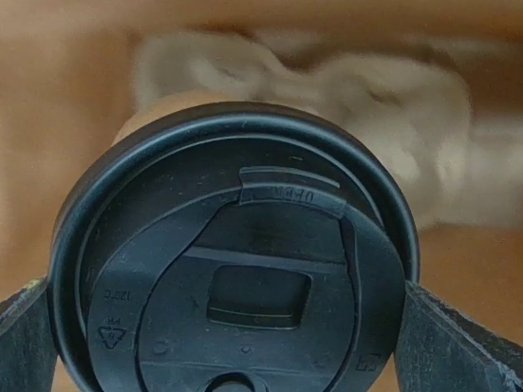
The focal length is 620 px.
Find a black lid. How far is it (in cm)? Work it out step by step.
Pixel: (234, 249)
Edge pixels: (57, 222), (398, 331)
Apparent span = sqrt((398 - 57)**2 + (331 - 222)**2) = 358 px
Physical span ~ 7.5 cm
Depth = focal length * physical span / apparent span = 620 * 7.5 / 358 = 13.0 cm
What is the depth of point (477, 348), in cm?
10.2
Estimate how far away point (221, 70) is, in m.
0.341
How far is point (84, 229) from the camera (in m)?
0.128
